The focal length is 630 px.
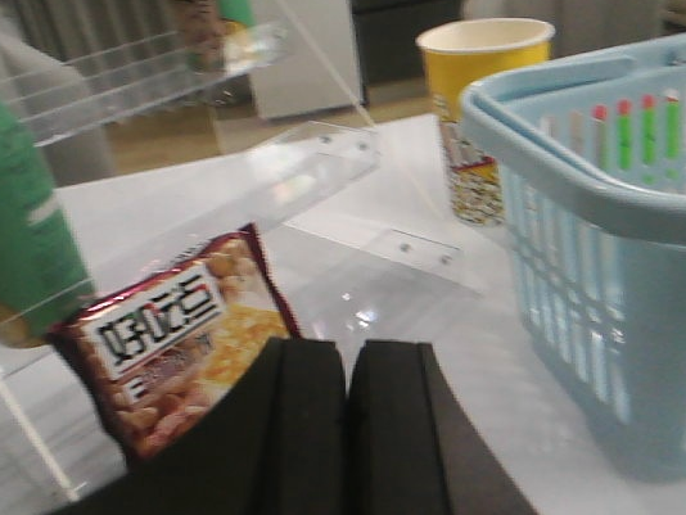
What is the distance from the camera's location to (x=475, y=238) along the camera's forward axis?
2.023ft

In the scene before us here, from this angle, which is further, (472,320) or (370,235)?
(370,235)

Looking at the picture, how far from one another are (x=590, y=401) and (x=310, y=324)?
232 millimetres

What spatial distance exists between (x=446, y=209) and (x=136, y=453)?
424 mm

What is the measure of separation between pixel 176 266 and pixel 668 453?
297mm

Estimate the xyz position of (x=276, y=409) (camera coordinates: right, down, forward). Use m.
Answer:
(-0.010, 0.022, 0.092)

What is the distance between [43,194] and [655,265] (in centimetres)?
31.4

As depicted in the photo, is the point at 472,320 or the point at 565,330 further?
the point at 472,320

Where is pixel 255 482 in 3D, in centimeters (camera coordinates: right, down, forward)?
(-1.0, 2.6, 7.4)

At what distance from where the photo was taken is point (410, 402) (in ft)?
0.311

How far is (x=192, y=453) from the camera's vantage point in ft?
0.258

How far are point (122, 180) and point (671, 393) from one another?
0.768 m

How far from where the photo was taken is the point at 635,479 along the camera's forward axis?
35.7 cm

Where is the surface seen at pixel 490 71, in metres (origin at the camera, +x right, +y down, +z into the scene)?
(0.128, -0.162, 0.546)

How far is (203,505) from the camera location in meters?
0.070

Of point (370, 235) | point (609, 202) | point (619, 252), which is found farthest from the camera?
point (370, 235)

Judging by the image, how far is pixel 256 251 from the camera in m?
0.419

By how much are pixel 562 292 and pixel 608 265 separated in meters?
0.067

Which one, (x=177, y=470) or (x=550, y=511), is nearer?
(x=177, y=470)

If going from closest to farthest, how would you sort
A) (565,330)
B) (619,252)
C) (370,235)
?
(619,252) → (565,330) → (370,235)

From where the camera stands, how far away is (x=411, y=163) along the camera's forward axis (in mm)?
803

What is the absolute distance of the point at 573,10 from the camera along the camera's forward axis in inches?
62.40

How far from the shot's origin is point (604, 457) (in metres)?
0.373
